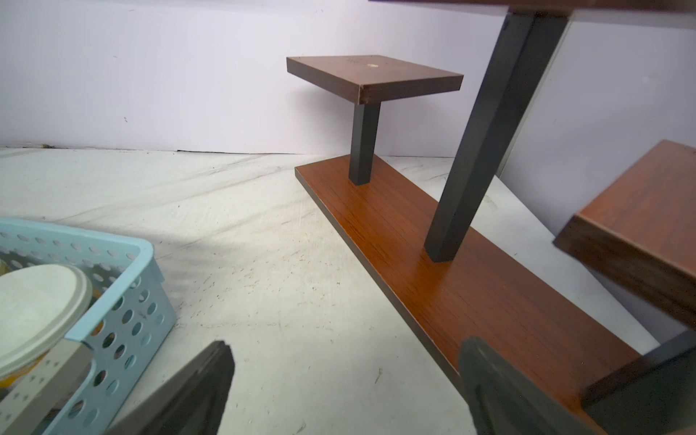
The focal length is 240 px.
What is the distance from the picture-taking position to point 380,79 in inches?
8.94

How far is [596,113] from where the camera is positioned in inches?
12.23

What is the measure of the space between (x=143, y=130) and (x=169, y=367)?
392mm

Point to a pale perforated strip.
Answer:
(37, 376)

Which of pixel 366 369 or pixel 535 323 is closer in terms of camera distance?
pixel 366 369

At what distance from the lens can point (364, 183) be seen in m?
0.373

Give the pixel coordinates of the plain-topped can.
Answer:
(34,309)

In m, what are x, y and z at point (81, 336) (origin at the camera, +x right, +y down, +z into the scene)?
(-0.133, 0.059, 0.123)

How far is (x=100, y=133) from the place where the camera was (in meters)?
0.417

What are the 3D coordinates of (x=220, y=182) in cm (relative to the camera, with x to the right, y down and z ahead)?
(-19.2, -4.4, 38.2)

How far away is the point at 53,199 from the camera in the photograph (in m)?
0.328

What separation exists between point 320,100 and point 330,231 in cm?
21.5

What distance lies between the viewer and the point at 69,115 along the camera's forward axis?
39.9 cm

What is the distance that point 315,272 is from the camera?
0.266 m

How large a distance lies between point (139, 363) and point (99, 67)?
1.354 feet

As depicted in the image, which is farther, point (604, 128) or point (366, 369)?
point (604, 128)

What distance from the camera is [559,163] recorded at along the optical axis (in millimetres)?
356

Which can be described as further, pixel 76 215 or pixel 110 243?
pixel 76 215

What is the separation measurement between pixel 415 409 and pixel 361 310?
0.082 metres
